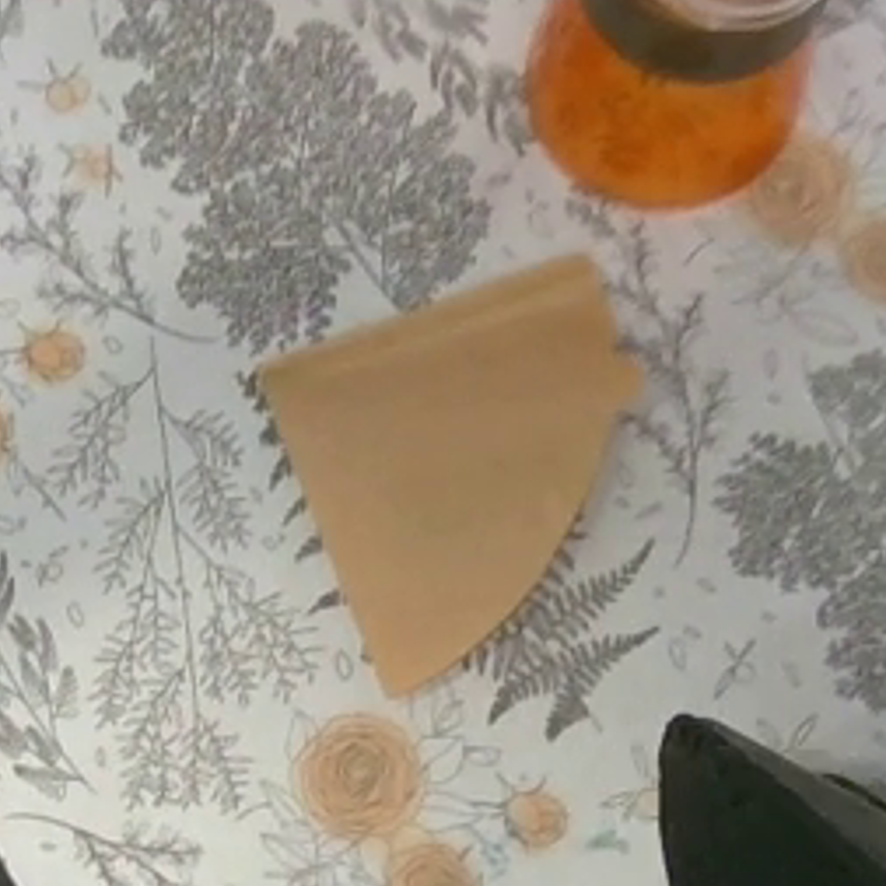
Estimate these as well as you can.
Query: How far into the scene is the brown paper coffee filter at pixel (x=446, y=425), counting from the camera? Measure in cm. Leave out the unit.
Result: 44.4
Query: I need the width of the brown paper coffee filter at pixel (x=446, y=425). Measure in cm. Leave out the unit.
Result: 10.4
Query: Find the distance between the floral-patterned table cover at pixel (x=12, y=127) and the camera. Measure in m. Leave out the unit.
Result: 0.477
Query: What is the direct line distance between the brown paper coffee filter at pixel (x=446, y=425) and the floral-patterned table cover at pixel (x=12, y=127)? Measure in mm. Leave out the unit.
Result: 186
